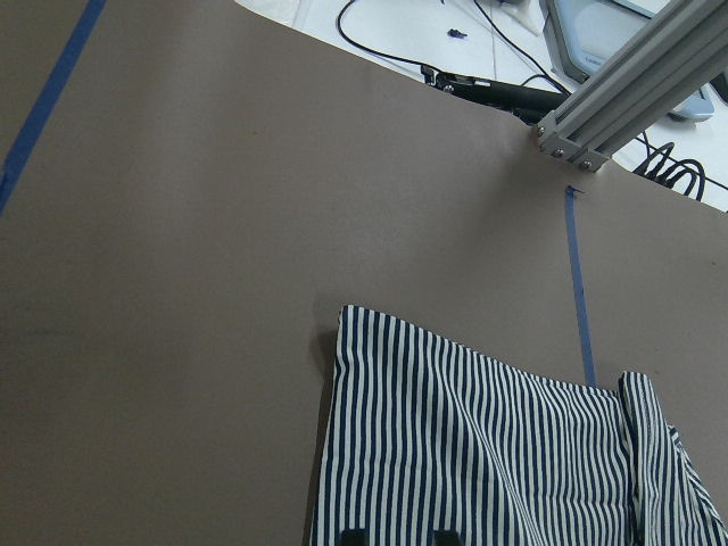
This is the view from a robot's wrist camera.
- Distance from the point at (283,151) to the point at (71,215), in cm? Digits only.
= 14.1
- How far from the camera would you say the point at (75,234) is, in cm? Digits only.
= 28.7
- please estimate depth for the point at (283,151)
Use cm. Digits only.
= 36.9
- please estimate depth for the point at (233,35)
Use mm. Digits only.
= 395
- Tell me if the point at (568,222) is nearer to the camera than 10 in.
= No.
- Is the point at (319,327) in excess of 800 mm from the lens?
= No.
